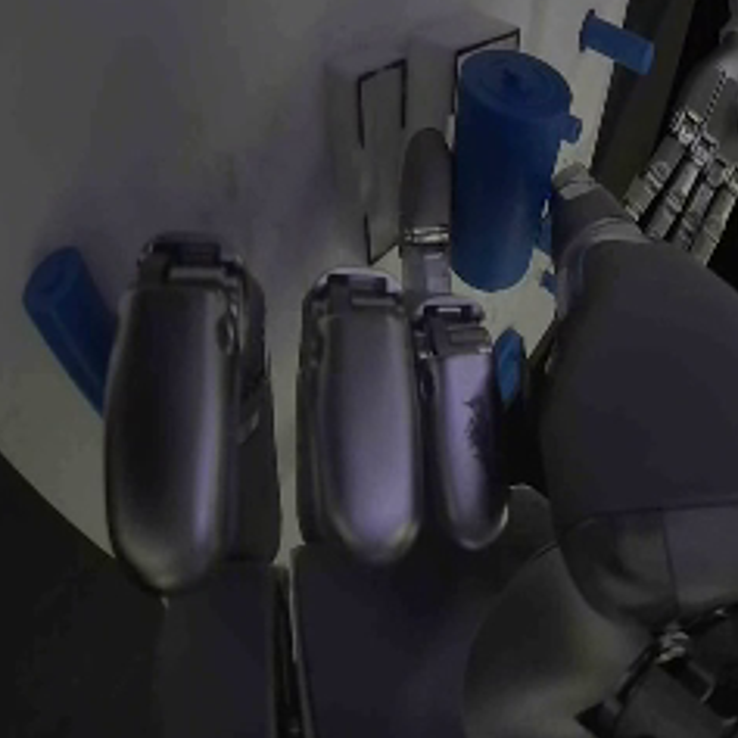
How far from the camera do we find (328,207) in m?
0.13

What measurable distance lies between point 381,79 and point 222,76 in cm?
4.4

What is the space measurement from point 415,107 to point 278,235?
0.05 metres

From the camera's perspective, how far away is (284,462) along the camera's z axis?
173mm

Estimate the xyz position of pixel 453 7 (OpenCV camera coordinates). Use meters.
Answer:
(0.024, -0.100, 0.120)

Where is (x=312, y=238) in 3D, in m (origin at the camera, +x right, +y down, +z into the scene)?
(-0.018, -0.032, 0.132)

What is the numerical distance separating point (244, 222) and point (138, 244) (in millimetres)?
29

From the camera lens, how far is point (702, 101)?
0.23 m

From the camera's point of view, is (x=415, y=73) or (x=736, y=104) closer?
(x=415, y=73)

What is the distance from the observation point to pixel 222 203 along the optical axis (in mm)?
105

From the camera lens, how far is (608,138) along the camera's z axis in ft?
1.11

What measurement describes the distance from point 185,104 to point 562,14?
0.19 meters

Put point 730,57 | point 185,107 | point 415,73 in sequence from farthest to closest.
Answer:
point 730,57
point 415,73
point 185,107

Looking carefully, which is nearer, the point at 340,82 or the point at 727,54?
the point at 340,82

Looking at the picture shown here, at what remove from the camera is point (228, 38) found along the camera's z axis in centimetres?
8.4

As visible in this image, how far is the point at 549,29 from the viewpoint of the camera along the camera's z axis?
164 millimetres

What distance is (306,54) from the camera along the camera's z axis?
9.8 cm

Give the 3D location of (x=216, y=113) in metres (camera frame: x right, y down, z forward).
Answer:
(-0.039, -0.045, 0.092)

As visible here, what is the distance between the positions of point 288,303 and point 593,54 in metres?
0.24

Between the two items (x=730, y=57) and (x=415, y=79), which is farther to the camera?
(x=730, y=57)

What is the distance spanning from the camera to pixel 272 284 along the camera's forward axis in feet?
0.43

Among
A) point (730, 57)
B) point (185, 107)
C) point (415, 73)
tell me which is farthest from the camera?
point (730, 57)

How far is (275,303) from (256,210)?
0.091 ft
